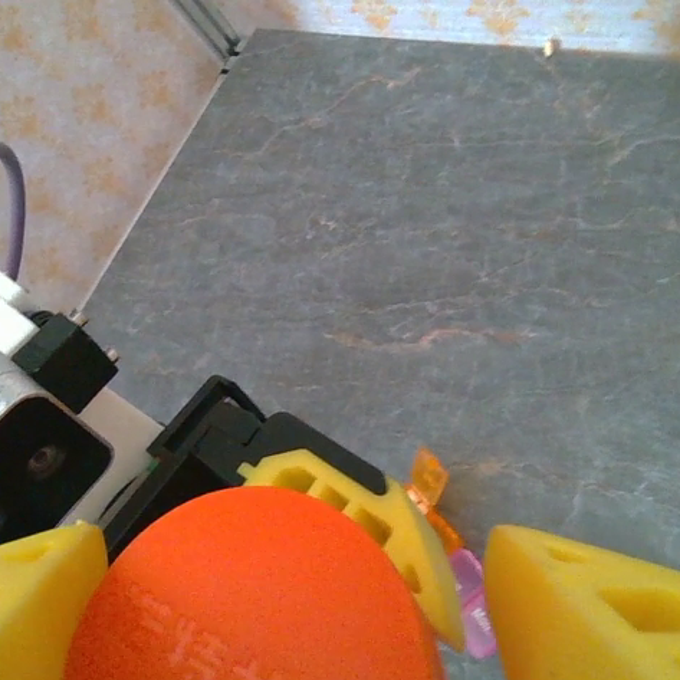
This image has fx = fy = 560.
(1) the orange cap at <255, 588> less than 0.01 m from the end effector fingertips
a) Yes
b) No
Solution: b) No
